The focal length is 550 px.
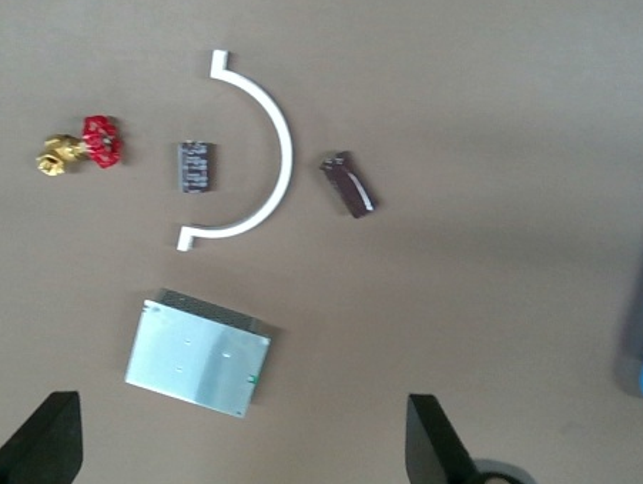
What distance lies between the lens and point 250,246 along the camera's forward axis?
0.570 metres

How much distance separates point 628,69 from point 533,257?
7.79 inches

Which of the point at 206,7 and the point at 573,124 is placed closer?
the point at 206,7

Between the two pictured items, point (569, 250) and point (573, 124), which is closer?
point (573, 124)

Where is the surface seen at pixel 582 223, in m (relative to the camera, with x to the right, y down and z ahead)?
(0.260, -0.019, 0.573)

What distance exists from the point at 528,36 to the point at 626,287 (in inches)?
10.92

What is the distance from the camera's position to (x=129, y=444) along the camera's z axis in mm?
636

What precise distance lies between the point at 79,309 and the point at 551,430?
538 mm

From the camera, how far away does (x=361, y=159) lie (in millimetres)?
547

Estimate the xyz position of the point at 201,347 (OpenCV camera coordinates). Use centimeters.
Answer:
(-12.3, 10.7, 56.1)

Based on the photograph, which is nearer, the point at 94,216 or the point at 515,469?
the point at 94,216

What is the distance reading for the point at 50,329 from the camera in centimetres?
59.2

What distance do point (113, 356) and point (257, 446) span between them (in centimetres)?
19.3

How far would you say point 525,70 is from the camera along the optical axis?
527 mm

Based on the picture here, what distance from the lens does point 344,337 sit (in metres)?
0.603

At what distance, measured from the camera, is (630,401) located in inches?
24.96

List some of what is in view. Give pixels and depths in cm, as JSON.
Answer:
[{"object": "metal box", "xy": [201, 356], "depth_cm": 56.4}, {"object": "black block", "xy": [197, 166], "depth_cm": 52.3}]

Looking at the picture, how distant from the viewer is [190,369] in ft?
1.865
